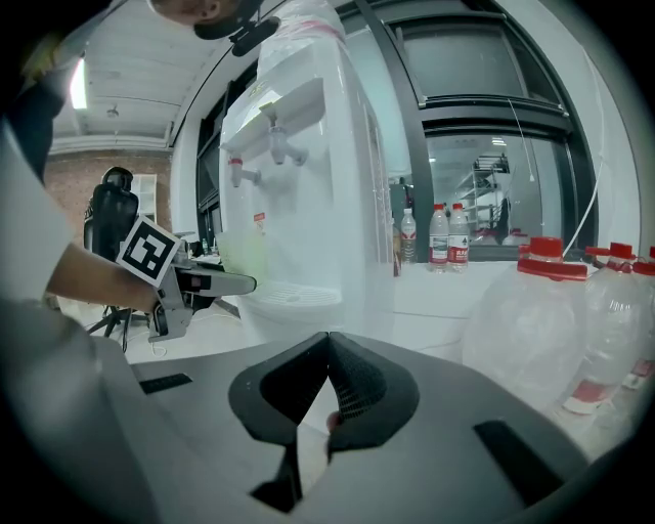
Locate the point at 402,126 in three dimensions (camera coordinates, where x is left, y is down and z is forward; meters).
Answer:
(-0.350, -0.629, 0.565)

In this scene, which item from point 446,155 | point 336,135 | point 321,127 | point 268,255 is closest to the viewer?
point 336,135

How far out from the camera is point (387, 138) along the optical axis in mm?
621

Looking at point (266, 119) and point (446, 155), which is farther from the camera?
point (446, 155)

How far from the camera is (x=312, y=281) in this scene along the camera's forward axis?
232 mm

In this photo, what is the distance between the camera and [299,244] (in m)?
0.23

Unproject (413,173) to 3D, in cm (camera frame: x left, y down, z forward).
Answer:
(-34.5, -34.5, 54.0)

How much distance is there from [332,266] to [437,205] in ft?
1.43

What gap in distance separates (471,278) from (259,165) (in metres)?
0.63

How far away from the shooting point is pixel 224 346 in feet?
2.26

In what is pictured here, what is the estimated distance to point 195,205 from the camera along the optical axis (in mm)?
1755

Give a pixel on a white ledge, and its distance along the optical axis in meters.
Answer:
(441, 287), 0.370 meters

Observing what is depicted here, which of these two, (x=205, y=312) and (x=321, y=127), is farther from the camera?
(x=205, y=312)

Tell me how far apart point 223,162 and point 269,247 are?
0.717 feet

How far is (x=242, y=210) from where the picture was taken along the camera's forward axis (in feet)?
0.94

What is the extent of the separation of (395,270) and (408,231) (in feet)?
0.67

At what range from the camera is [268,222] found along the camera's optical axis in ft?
0.84

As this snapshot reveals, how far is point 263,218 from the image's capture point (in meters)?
0.26
